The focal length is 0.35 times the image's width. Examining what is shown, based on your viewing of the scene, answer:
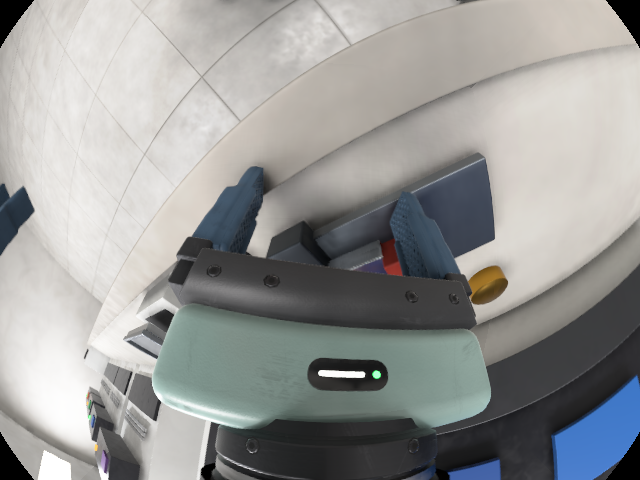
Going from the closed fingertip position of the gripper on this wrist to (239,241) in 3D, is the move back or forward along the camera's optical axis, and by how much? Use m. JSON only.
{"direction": "back", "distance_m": 0.040}

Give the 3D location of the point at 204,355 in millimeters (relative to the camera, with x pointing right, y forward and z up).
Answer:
(-26, 42, -26)

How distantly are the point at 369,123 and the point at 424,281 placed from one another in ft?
0.31

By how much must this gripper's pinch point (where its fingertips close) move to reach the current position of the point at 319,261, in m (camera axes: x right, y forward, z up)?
(-0.008, 0.038, -0.048)

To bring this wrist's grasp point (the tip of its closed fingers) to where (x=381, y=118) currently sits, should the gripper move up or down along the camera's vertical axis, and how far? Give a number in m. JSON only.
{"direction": "up", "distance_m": 0.039}

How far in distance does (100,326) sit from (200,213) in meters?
0.93

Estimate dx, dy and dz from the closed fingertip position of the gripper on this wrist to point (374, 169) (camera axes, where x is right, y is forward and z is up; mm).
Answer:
(35, 16, 25)

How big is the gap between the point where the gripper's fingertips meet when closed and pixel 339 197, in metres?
0.04

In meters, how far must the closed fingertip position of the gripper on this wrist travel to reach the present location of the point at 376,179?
0.05

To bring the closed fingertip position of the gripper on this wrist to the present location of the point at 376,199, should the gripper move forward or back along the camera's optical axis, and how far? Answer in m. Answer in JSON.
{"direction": "forward", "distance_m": 0.034}

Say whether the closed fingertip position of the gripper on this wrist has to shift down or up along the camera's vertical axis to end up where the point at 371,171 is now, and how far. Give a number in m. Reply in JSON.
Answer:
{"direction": "up", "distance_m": 0.023}

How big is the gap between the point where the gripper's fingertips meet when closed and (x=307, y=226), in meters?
0.05

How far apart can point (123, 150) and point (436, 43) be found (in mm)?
1623

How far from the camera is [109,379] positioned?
4.768ft

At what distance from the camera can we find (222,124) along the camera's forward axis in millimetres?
908

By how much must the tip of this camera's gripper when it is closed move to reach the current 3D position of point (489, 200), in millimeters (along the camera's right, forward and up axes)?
(140, 5, 4)

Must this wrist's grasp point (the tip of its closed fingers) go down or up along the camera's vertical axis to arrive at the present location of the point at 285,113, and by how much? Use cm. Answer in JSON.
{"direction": "up", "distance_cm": 4.2}

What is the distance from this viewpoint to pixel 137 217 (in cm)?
130.4

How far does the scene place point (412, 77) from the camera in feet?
0.31

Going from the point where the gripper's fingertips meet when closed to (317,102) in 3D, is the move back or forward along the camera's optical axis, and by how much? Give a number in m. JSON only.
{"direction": "back", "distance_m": 0.041}
